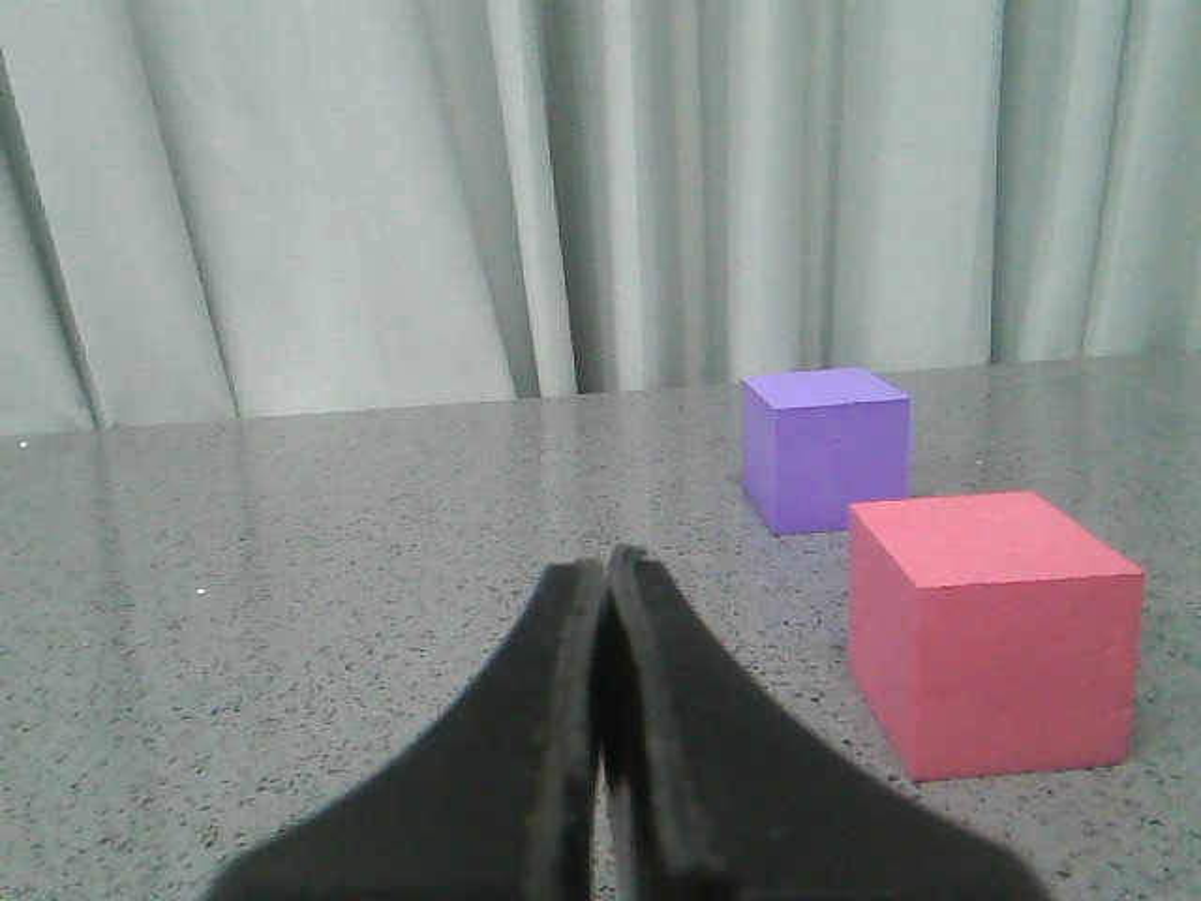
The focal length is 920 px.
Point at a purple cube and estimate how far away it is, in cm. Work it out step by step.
Pixel: (828, 430)
Edge pixels: (744, 451), (909, 451)
Apparent span = 909 - 744 = 165 px
Real span ~ 7.8 cm
Distance from the camera = focal length * real span / apparent span = 920 * 7.8 / 165 = 43.5 cm
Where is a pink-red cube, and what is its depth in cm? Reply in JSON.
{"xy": [995, 624], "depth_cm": 24.3}
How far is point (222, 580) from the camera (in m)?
0.406
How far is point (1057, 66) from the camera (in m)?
0.640
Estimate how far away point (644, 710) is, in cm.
8.0
